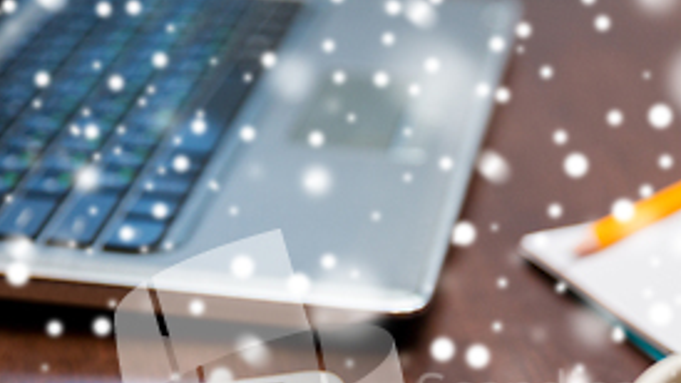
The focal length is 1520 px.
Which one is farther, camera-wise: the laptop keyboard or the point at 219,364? the laptop keyboard
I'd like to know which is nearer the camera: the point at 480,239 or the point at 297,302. the point at 297,302
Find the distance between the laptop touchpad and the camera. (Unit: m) about 0.583 metres
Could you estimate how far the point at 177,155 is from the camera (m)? about 0.531 metres
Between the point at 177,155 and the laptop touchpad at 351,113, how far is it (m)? about 0.082 metres
